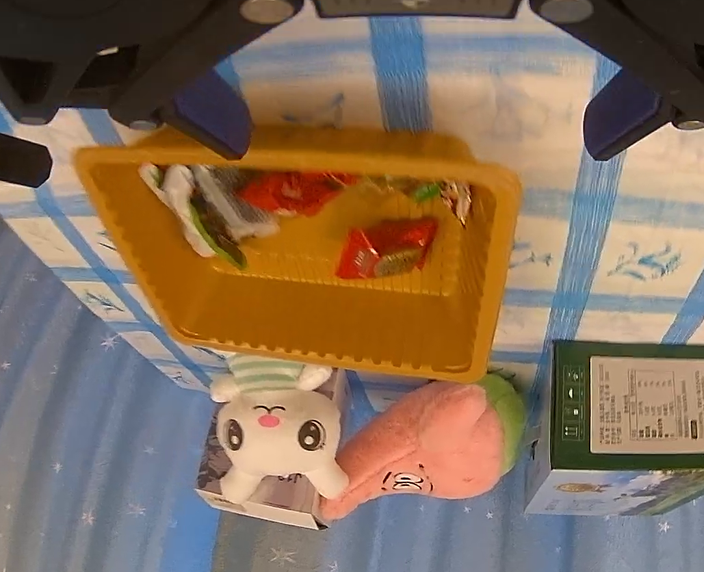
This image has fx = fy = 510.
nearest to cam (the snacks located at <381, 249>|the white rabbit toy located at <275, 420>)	The snacks.
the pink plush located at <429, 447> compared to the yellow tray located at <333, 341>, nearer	The yellow tray.
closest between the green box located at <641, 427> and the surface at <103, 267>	The green box located at <641, 427>.
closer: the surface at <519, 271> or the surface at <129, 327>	The surface at <519, 271>.
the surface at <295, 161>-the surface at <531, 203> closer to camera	The surface at <295, 161>.
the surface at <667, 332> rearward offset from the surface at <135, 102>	12.6 in.
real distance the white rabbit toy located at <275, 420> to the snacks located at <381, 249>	8.3 in.
